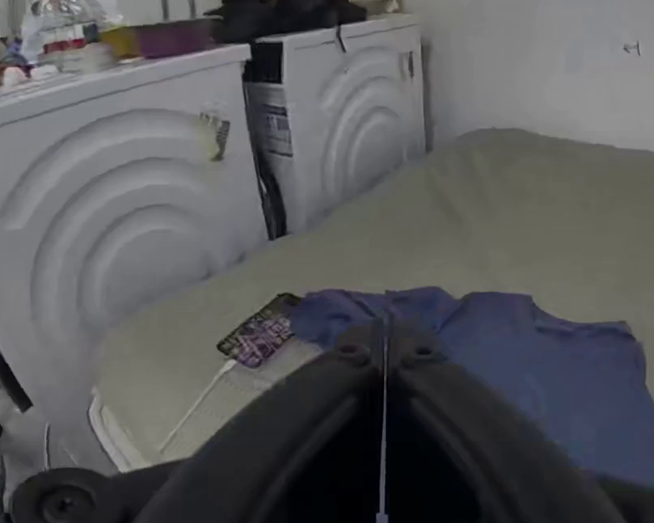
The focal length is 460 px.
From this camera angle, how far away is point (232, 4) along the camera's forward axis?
3.077 ft

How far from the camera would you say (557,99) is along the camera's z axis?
1.114 metres

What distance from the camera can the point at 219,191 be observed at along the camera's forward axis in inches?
32.31

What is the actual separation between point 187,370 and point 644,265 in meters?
0.653

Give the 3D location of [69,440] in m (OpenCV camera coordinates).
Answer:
(-0.460, 0.348, 0.729)

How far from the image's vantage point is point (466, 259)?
0.693m

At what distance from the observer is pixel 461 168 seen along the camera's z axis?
1007 mm

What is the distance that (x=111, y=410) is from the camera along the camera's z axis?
0.521m

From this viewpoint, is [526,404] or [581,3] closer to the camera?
[526,404]

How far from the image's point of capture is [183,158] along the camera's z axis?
73.8cm

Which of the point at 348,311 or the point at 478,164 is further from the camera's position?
the point at 478,164

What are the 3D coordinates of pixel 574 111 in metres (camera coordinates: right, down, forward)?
(0.690, -0.393, 1.097)

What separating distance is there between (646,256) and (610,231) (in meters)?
0.095

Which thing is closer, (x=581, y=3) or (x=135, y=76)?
(x=135, y=76)

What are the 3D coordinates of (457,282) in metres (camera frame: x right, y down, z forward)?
(0.185, 0.035, 0.648)

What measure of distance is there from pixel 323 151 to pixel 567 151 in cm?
61.8

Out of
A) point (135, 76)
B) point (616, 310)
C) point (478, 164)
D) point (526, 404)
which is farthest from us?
point (478, 164)

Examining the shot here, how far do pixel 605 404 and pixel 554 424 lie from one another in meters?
0.062

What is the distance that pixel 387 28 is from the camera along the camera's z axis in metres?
1.043

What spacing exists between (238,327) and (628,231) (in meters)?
0.641

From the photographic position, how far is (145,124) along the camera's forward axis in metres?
0.665

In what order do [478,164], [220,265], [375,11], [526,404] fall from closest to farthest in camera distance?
[526,404]
[220,265]
[478,164]
[375,11]

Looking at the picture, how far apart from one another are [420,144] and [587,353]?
963 millimetres
